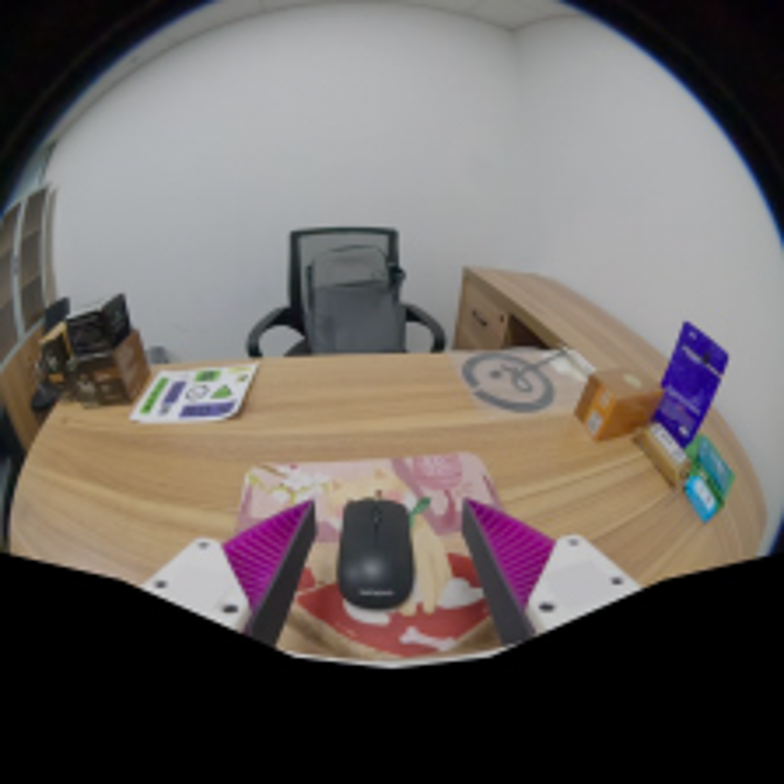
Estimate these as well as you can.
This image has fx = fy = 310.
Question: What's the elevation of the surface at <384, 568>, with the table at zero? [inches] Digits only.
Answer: 1.4

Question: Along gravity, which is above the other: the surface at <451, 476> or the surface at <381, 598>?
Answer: surface at <381, 598>

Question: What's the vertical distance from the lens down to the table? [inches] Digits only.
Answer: 9.9

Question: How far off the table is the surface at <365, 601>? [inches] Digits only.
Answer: 0.8

